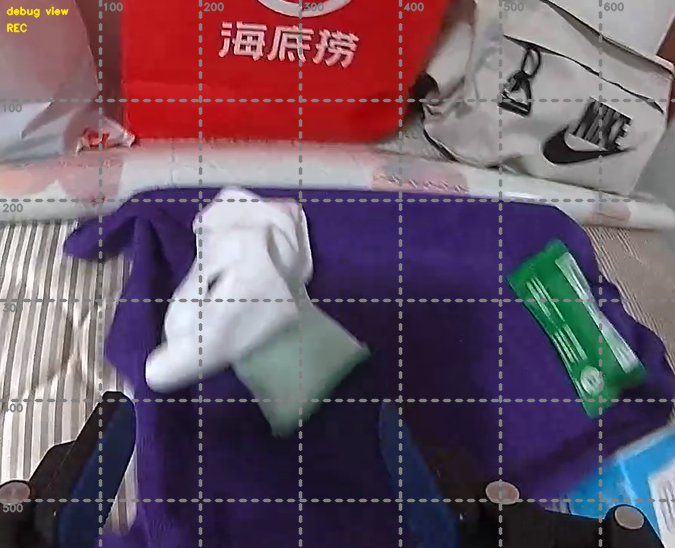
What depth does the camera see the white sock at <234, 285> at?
19.4cm
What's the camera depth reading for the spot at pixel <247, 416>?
22.3cm
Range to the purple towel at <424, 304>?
30.6cm
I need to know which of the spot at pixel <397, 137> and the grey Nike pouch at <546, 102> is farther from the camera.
the spot at pixel <397, 137>
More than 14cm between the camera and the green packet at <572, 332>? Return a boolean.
true
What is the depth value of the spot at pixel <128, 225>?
23.4cm
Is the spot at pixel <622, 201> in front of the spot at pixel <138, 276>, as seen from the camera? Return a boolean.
false
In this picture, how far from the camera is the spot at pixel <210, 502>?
17.8cm
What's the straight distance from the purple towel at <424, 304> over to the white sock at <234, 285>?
15.2cm
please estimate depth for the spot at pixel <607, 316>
31.8cm
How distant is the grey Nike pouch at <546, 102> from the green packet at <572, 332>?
19.9cm
